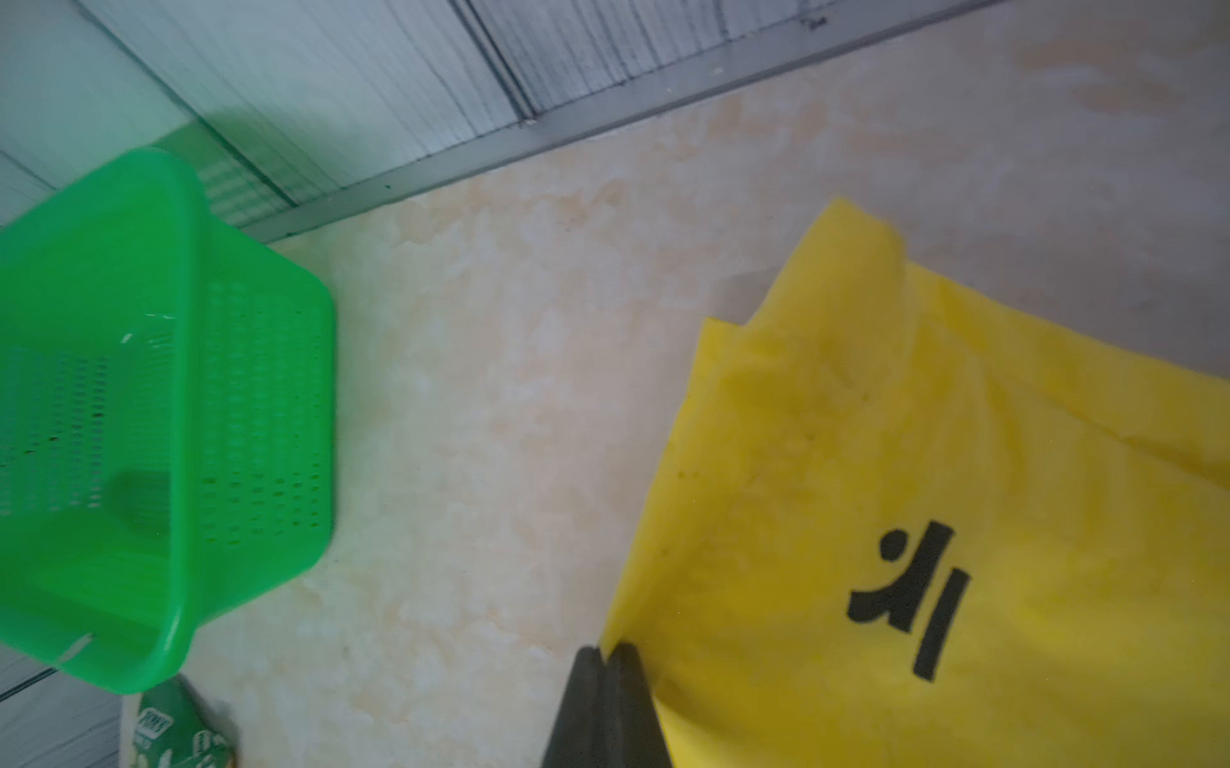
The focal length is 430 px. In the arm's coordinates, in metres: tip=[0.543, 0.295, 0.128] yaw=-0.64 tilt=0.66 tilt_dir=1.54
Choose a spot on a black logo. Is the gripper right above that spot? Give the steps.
Black logo: pixel (912, 598)
Going straight down, the gripper lands at: (709, 536)
Gap right in the picture ≈ 0.071 m
Gap up in the picture ≈ -0.005 m
Picture right, in the arm's axes = (cos(yaw), sin(yaw)) = (cos(-0.64), sin(-0.64)) = (0.802, -0.597)
Picture up, in the arm's axes = (-sin(yaw), cos(yaw)) = (0.597, 0.802)
Move = gap right × picture right + gap up × picture up = 0.071 × (0.802, -0.597) + (-0.005) × (0.597, 0.802) = (0.054, -0.046) m
Goal = tip + move = (0.543, 0.295) + (0.054, -0.046) = (0.597, 0.249) m
Length of the move = √(0.054² + (-0.046)²) = 0.071 m
Lined up (within 0.02 m)? 0.071 ≥ 0.02, so no
